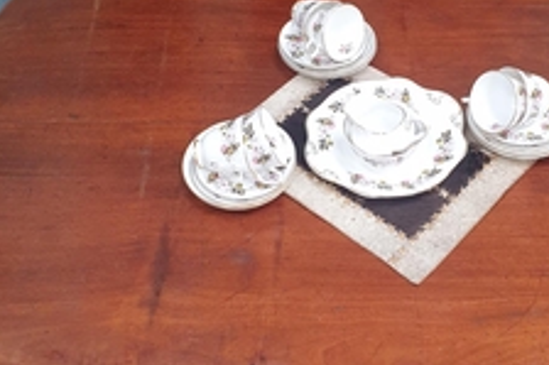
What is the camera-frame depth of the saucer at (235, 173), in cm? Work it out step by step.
Edge pixels: (180, 168), (290, 179)
Physical size across the line of sight ≈ 14.2 cm
Size in the image = √((290 − 180)² + (179 − 168)²) = 111 px
Focal length ≈ 940 px
Distance from the camera = focal length × physical size ÷ size in the image = 940 × 14.2 ÷ 111 = 120.3 cm
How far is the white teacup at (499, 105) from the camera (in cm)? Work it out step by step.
Edge pixels: (497, 69), (496, 135)
Physical size across the line of sight ≈ 9.2 cm
Size in the image = √((497 − 496)² + (135 − 69)²) = 66 px
Distance from the camera = focal length × physical size ÷ size in the image = 940 × 9.2 ÷ 66 = 131.0 cm
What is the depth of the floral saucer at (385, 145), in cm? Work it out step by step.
Edge pixels: (305, 140), (467, 140)
Physical size across the line of sight ≈ 22.0 cm
Size in the image = 467 − 305 = 162 px
Distance from the camera = focal length × physical size ÷ size in the image = 940 × 22.0 ÷ 162 = 127.7 cm
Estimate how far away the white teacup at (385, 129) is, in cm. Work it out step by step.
Edge pixels: (343, 129), (426, 129)
Physical size across the line of sight ≈ 11.1 cm
Size in the image = 426 − 343 = 83 px
Distance from the camera = focal length × physical size ÷ size in the image = 940 × 11.1 ÷ 83 = 125.7 cm
